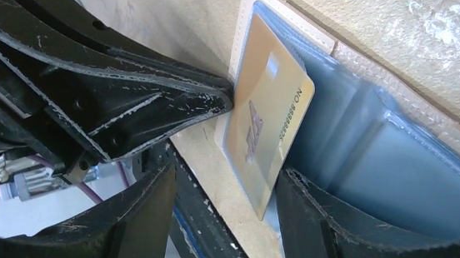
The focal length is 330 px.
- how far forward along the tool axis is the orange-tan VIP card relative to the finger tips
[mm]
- 14 mm
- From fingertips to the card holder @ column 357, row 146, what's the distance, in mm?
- 61 mm
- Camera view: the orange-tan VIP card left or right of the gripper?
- right
